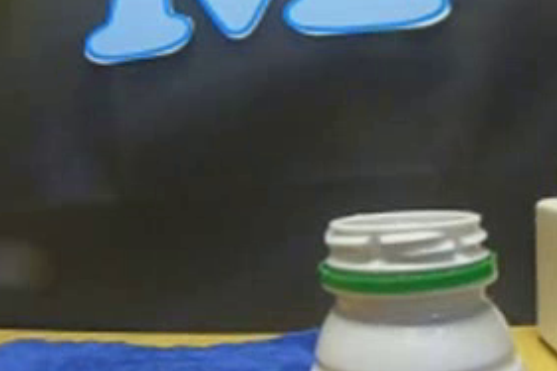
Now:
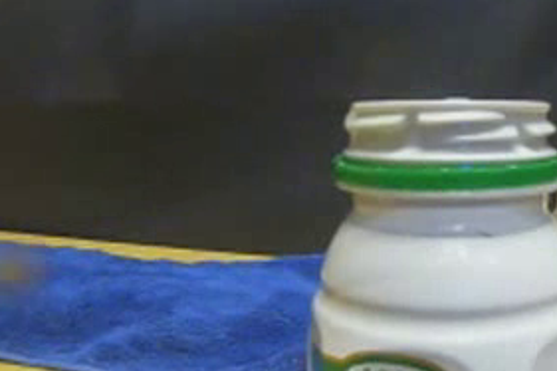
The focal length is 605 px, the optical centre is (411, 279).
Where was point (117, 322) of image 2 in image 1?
out of view
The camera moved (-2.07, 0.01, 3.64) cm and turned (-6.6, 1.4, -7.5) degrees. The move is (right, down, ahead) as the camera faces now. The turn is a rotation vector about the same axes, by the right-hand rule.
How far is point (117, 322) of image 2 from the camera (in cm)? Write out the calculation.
Match in image 1: out of view, so can't triangulate
Depth by eye ≈ 32.1 cm
